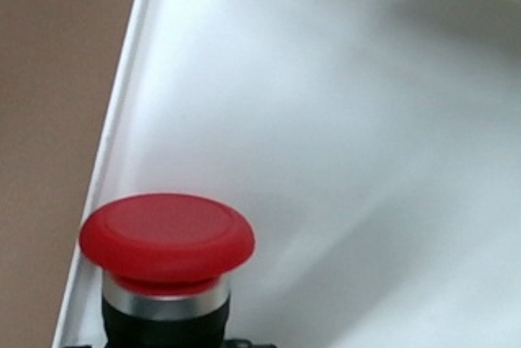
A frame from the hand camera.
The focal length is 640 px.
Sanity check: how long is the red-capped button really? A rough figure will do. Say it as you would aloud. Answer: thirty-seven millimetres
how far away is the red-capped button from the camera in this shot
A rough figure will do. Say it as you would aloud. Answer: one hundred thirty-three millimetres
